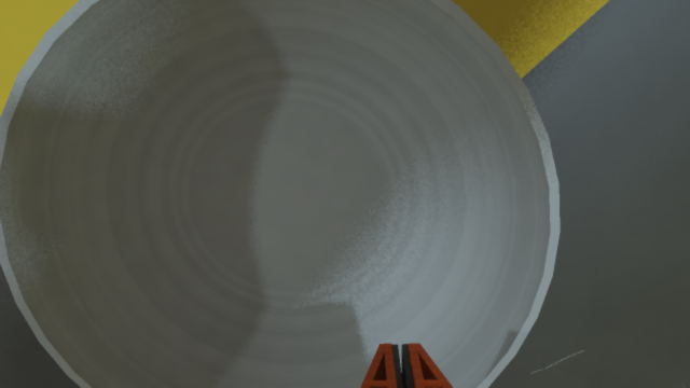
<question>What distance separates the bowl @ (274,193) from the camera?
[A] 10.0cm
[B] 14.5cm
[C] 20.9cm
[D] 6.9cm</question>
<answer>C</answer>
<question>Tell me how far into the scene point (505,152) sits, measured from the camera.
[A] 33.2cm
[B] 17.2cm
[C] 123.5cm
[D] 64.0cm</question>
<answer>B</answer>
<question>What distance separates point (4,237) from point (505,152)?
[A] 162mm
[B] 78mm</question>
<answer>A</answer>
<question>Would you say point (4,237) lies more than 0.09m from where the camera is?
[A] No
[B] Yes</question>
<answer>B</answer>
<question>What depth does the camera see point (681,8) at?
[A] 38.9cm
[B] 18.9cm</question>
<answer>B</answer>
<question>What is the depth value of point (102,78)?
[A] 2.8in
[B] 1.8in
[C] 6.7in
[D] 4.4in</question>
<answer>C</answer>
